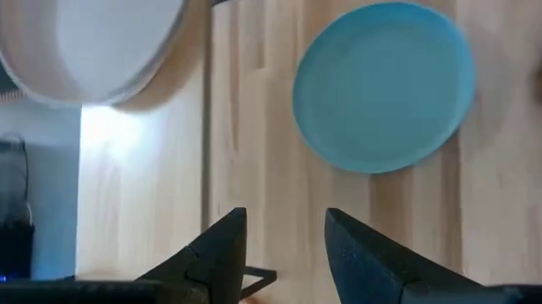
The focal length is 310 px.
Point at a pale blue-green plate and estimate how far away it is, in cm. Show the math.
Location: (385, 86)
Edges: (326, 29), (441, 144)
Size in the image = √((441 - 326)² + (144 - 29)²) = 163 px
True size ≈ 18.4 cm
Distance = focal length × true size / size in the image = 310 × 18.4 / 163 = 35.0 cm
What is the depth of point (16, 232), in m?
2.101
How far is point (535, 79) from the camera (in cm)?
27.4
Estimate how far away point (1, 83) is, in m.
2.580
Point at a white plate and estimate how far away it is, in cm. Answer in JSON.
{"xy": [81, 44], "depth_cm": 35.9}
